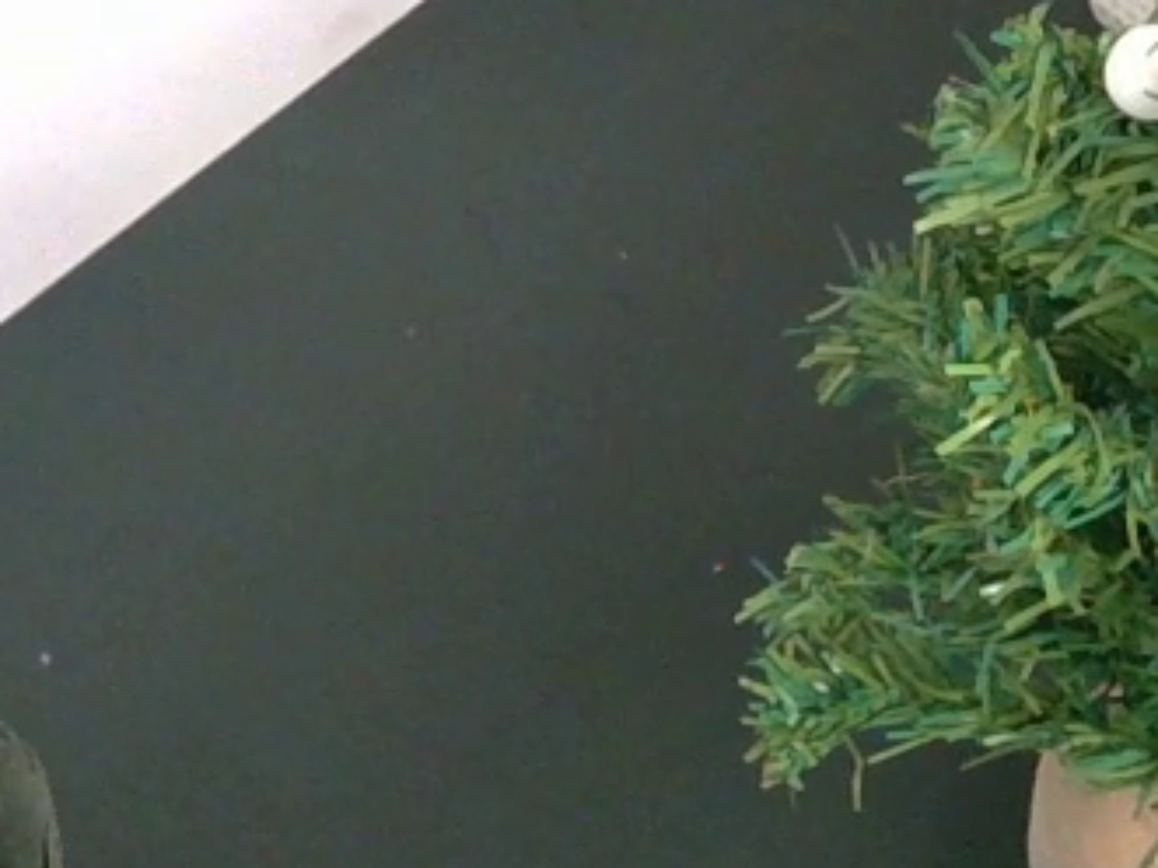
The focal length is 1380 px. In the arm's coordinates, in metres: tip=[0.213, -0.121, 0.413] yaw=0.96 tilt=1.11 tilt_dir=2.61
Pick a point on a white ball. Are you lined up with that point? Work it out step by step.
White ball: pixel (1145, 64)
Going straight down, the gripper lands: below the image
Gap right in the image ≈ 0.061 m
Gap up in the image ≈ 0.139 m
Image right, in the arm's axes = (cos(yaw), sin(yaw)) = (cos(0.96), sin(0.96)) = (0.574, 0.819)
Image up, in the arm's axes = (-sin(yaw), cos(yaw)) = (-0.819, 0.574)
Move = gap right × image right + gap up × image up = 0.061 × (0.574, 0.819) + 0.139 × (-0.819, 0.574) = (-0.079, 0.130) m
Goal = tip + move = (0.213, -0.121) + (-0.079, 0.130) = (0.134, 0.009) m
Distance to move = √((-0.079)² + 0.130²) = 0.152 m
Lined up (within 0.02 m)? 0.152 ≥ 0.02, so no
